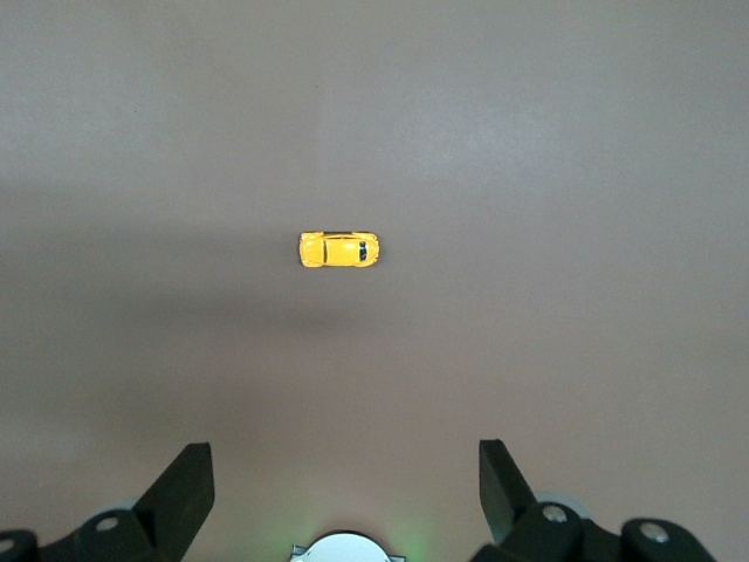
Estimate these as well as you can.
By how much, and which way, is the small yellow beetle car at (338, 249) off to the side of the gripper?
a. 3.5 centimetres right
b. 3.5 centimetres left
b
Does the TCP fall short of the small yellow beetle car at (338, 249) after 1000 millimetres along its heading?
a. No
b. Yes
a
